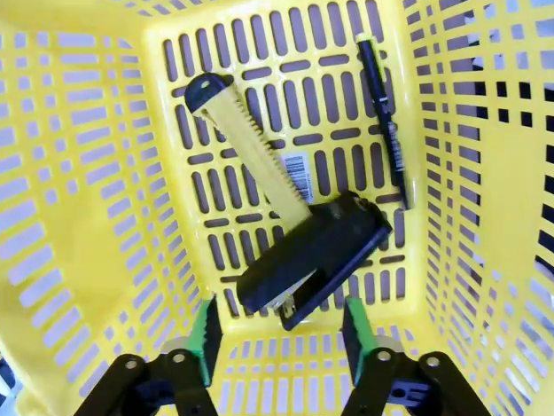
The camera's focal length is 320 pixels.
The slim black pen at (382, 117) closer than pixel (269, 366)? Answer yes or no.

yes

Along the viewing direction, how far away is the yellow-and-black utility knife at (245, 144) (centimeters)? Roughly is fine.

22

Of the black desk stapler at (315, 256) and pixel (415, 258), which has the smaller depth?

black desk stapler at (315, 256)

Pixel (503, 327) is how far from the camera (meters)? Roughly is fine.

0.13

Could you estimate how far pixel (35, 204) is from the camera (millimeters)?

122

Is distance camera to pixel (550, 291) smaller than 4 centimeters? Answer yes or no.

no

